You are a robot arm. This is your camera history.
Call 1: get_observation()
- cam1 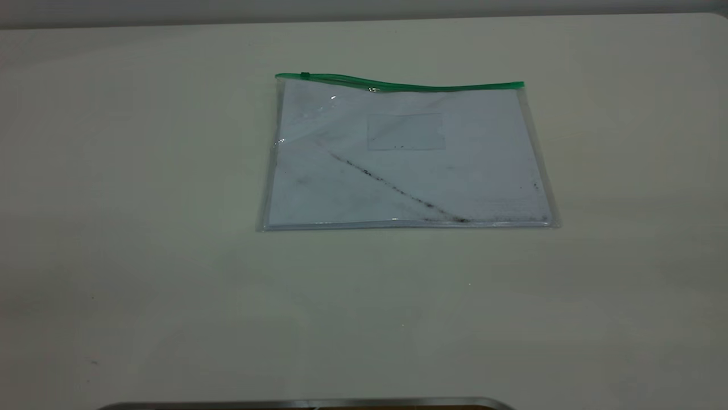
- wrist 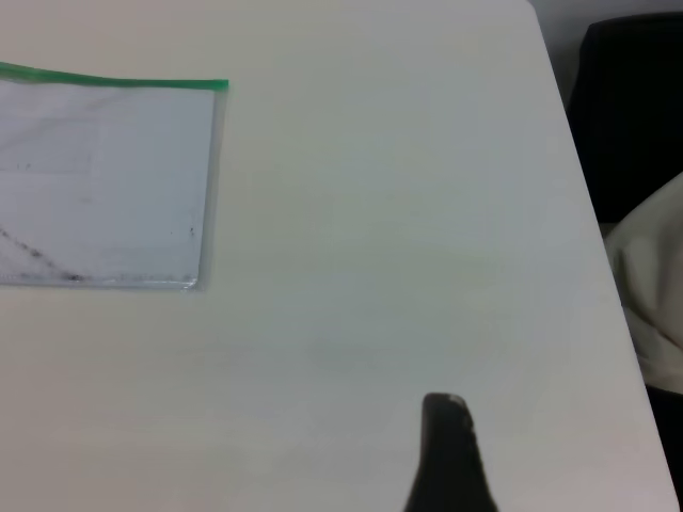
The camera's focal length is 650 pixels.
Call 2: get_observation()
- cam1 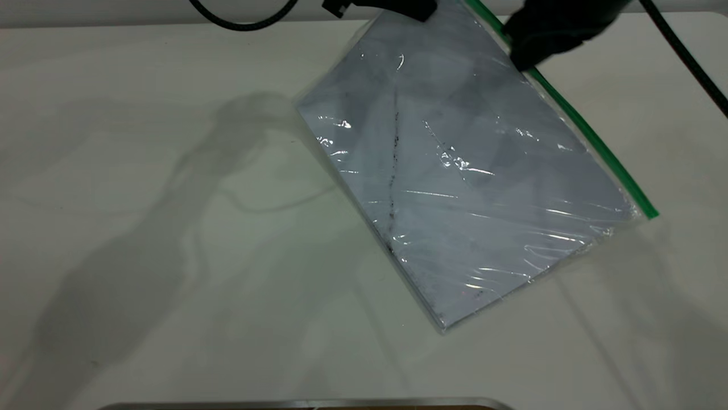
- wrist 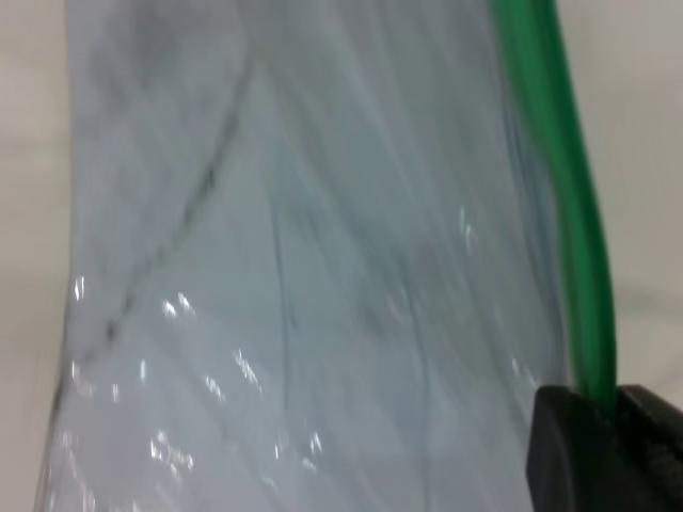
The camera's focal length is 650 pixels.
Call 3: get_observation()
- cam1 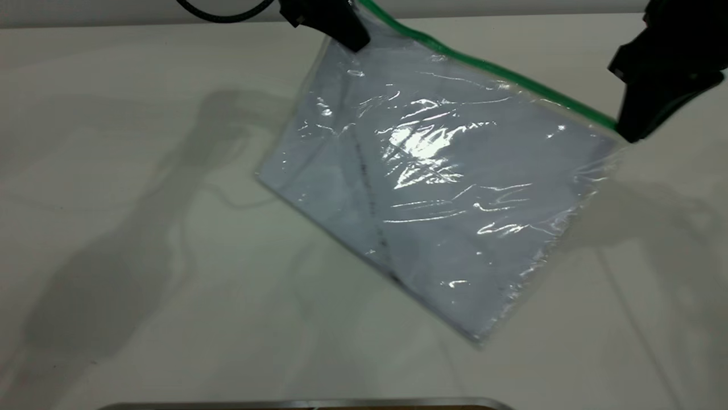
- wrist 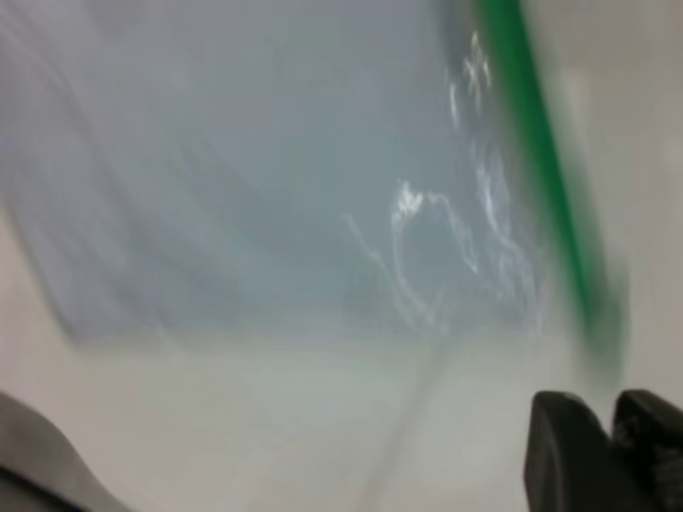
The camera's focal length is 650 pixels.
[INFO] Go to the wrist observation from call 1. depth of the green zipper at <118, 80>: 641 mm
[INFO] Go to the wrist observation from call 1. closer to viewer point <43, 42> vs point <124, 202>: Point <124, 202>
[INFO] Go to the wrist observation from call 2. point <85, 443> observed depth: 274 mm
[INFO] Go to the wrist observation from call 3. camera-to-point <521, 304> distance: 250 mm
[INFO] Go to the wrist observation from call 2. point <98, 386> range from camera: 276 mm
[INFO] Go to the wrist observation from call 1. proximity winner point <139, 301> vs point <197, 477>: Point <197, 477>
